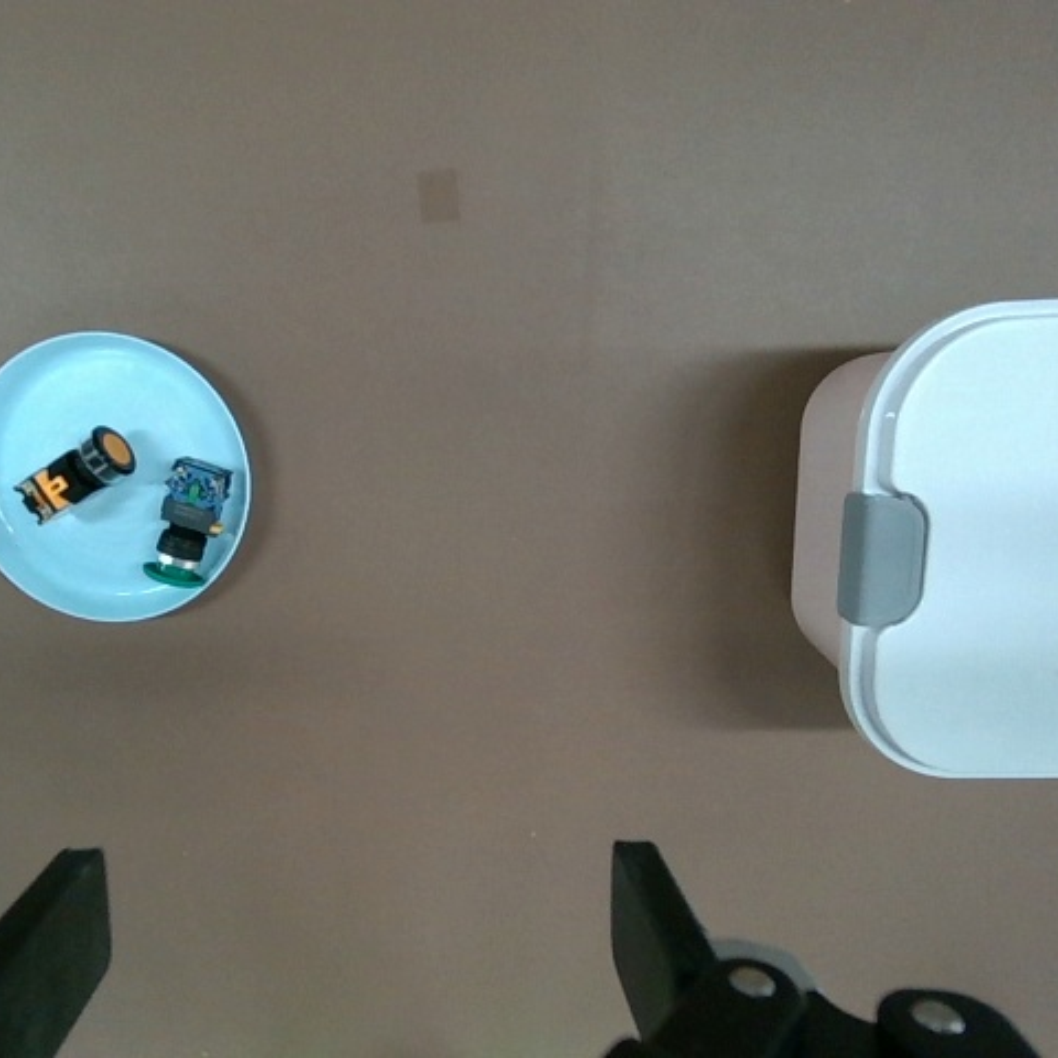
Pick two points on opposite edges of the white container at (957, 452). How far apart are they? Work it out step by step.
Physical size ≈ 22.7 cm
Edges: (954, 316), (954, 776)
Apparent size = 776 - 316 = 460 px
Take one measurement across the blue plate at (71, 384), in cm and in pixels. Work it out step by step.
Physical size ≈ 18.4 cm
Edges: (104, 333), (104, 620)
Apparent size = 620 - 333 = 287 px
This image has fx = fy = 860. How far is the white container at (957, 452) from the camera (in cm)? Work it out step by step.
Distance from the camera = focal length * physical size / apparent size = 860 * 22.7 / 460 = 42.4 cm
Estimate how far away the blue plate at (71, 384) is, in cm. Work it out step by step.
Distance from the camera = focal length * physical size / apparent size = 860 * 18.4 / 287 = 55.1 cm
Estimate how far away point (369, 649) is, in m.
0.58
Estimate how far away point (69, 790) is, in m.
0.60
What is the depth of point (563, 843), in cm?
60.7
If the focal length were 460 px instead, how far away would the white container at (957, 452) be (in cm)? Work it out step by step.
Distance from the camera = focal length * physical size / apparent size = 460 * 22.7 / 460 = 22.7 cm
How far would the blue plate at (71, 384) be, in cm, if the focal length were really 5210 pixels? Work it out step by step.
Distance from the camera = focal length * physical size / apparent size = 5210 * 18.4 / 287 = 334.0 cm
